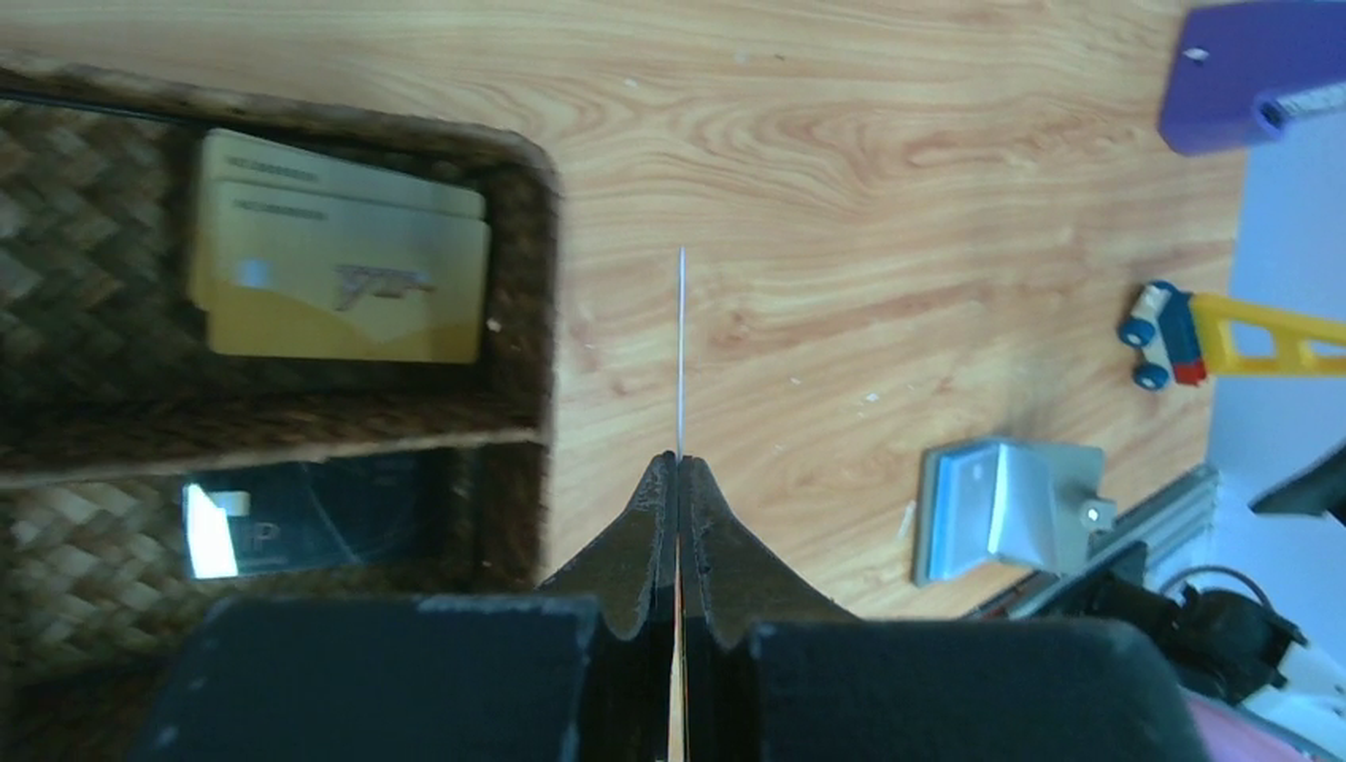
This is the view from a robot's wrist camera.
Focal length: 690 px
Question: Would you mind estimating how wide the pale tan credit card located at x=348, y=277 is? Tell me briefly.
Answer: Around 53 millimetres, I'd say.

